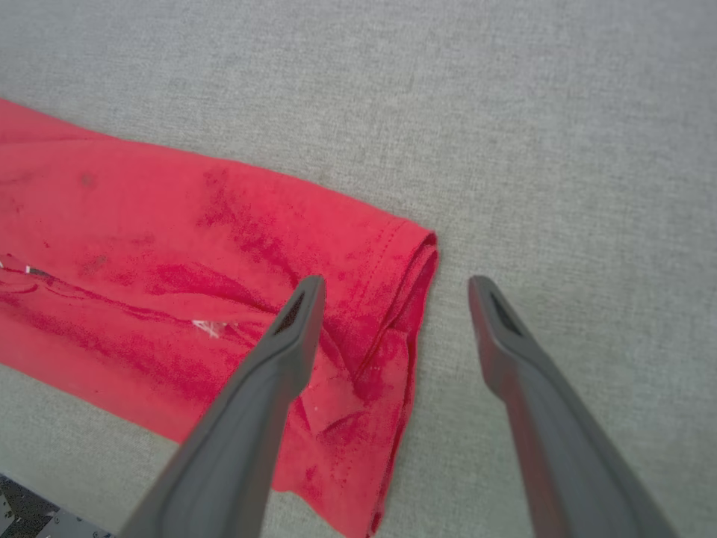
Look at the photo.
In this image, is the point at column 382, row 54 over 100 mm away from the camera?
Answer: yes
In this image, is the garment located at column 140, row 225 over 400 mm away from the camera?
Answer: no
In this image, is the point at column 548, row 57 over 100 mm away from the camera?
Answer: yes
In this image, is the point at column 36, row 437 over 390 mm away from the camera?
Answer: no
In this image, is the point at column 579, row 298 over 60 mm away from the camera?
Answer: yes
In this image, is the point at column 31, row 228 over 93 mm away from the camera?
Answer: yes
